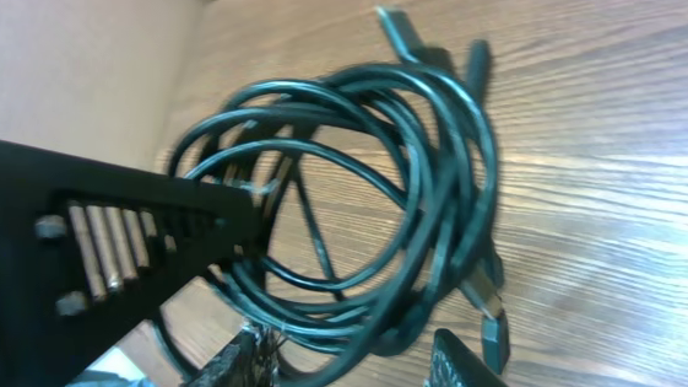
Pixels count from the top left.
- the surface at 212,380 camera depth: 7 cm.
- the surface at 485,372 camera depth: 7 cm.
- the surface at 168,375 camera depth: 67 cm.
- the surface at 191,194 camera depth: 13 cm.
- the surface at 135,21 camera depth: 90 cm.
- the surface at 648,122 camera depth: 31 cm.
